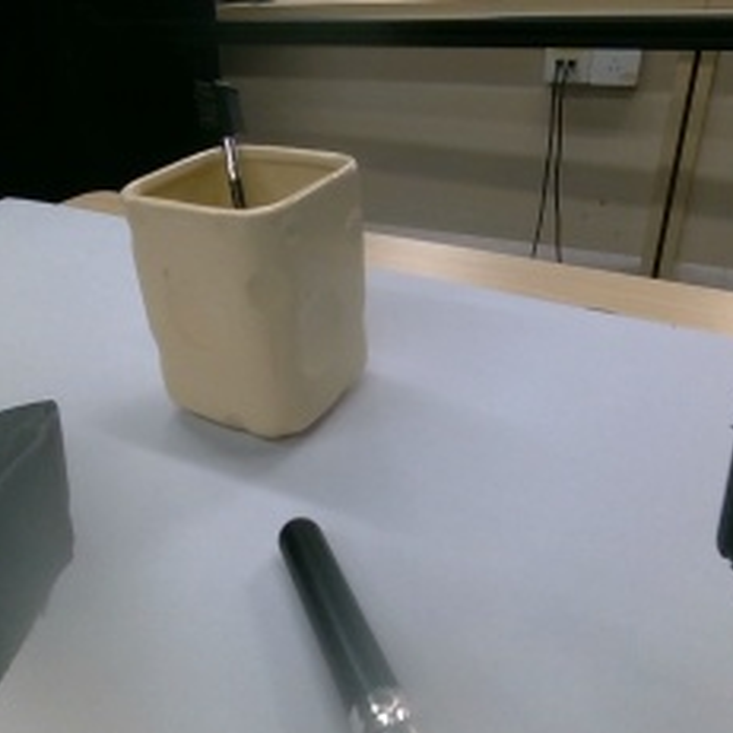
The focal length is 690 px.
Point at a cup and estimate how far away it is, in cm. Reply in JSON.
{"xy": [252, 274], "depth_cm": 25.9}
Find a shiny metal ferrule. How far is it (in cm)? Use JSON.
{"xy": [382, 718], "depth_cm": 18.1}
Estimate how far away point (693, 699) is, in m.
0.195
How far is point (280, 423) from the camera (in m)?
0.299
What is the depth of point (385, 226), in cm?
170.1
